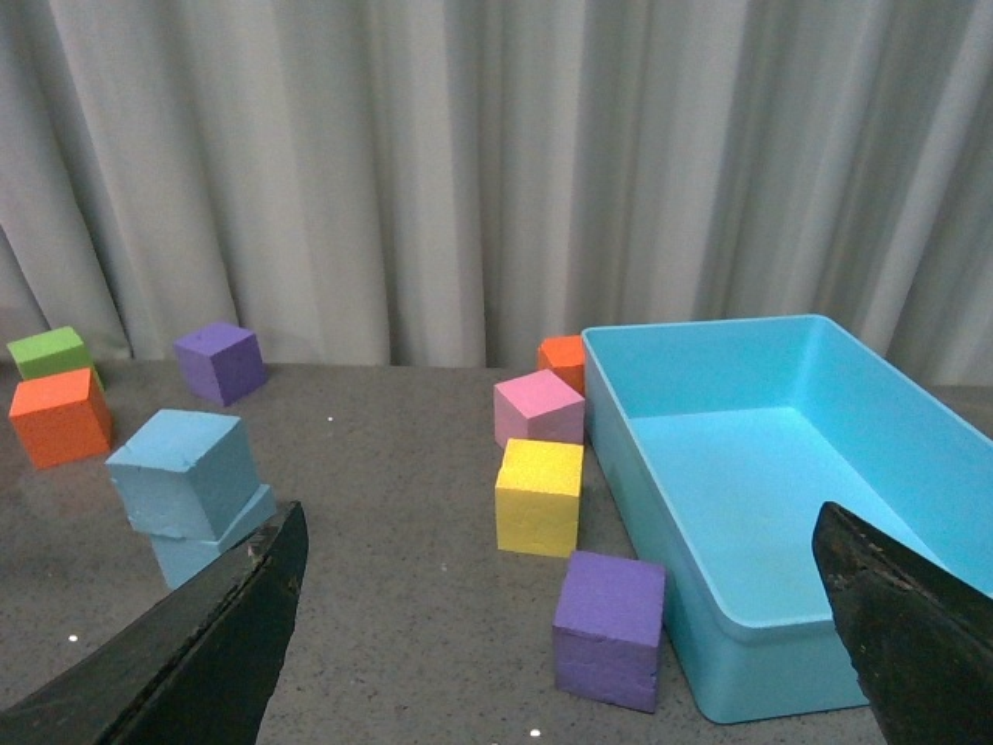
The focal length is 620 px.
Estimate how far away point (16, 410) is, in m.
0.530
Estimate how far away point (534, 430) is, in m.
0.521
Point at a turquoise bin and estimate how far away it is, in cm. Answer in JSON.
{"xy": [730, 427], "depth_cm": 59.9}
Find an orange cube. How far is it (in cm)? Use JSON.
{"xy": [59, 415], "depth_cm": 54.1}
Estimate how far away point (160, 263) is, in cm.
64.7
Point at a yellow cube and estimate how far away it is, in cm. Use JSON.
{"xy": [539, 481], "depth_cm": 43.1}
